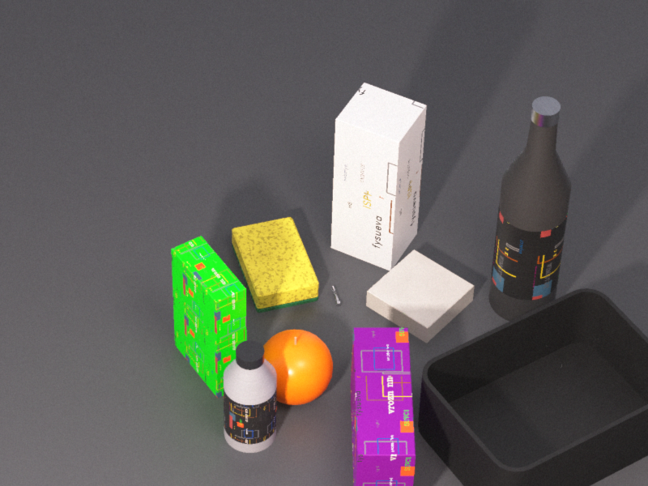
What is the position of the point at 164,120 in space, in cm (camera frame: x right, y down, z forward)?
(-19.7, -15.2, 278.6)

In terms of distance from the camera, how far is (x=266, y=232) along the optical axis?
261.2 centimetres

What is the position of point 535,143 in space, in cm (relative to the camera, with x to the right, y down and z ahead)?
(22.4, -10.6, 239.5)

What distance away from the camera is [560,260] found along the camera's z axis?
99.23 inches

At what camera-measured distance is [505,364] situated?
248.8 cm

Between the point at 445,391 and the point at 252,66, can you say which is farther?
the point at 252,66

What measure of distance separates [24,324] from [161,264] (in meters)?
0.18

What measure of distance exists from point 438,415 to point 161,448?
30.1 cm

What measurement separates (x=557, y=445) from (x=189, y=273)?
1.444ft

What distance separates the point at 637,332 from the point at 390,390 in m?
0.29

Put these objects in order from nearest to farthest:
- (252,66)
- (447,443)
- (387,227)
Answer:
(447,443)
(387,227)
(252,66)

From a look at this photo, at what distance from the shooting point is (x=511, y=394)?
8.152ft

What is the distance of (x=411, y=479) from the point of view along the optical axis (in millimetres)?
2327

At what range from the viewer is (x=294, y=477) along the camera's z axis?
2402mm

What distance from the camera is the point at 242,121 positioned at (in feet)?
9.15

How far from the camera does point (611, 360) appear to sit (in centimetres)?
251.4
